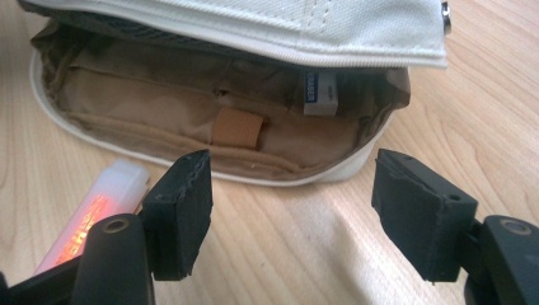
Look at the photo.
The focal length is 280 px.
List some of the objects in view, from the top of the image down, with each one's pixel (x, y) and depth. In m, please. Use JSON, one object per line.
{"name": "white eraser", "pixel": [320, 89], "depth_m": 0.155}
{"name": "white pencil case", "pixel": [277, 93], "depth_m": 0.168}
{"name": "white eraser", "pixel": [121, 187], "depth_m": 0.140}

